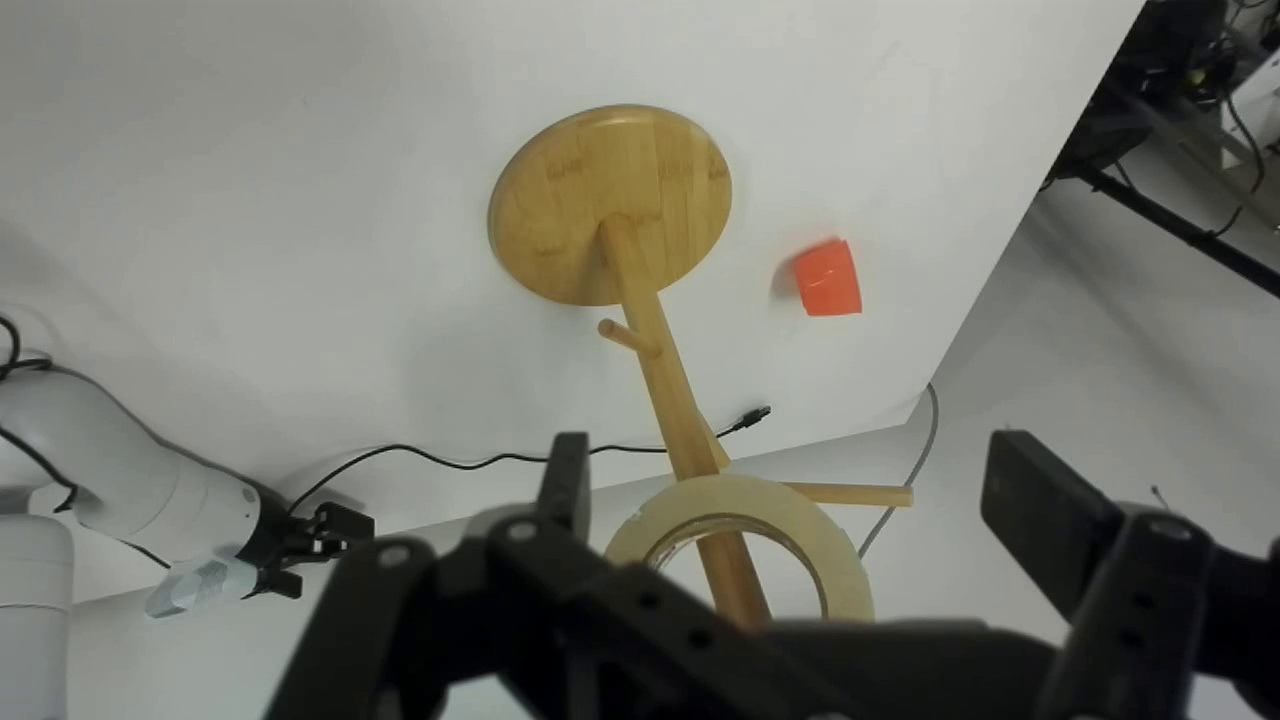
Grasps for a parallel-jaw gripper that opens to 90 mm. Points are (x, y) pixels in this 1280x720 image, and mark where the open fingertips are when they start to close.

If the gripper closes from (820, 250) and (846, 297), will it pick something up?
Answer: Yes

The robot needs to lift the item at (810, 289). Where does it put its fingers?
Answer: [[779, 302], [872, 254]]

